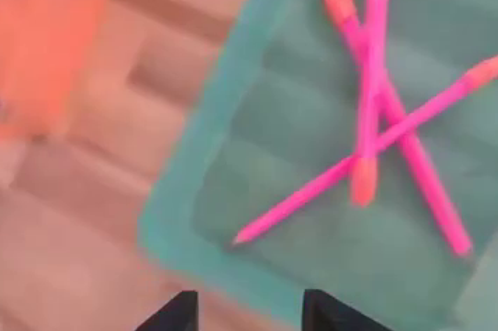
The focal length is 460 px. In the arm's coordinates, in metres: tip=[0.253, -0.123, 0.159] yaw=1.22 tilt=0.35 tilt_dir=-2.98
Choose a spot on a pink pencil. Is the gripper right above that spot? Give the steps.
Pink pencil: at (491, 67)
Going straight down, the gripper lands at: (279, 246)
Error right in the picture: about 0.112 m
Error up in the picture: about 0.101 m
Picture right, in the arm's axes = (cos(yaw), sin(yaw)) = (cos(1.22), sin(1.22)) = (0.344, 0.939)
Picture up, in the arm's axes = (-sin(yaw), cos(yaw)) = (-0.939, 0.344)
Move = error right * picture right + error up * picture up = 0.112 * (0.344, 0.939) + 0.101 * (-0.939, 0.344) = (-0.056, 0.140) m
Goal = tip + move = (0.253, -0.123) + (-0.056, 0.140) = (0.197, 0.017) m
Distance to move = sqrt((-0.056)^2 + 0.140^2) = 0.151 m
Lined up (within 0.02 m)? 0.151 >= 0.02, so no
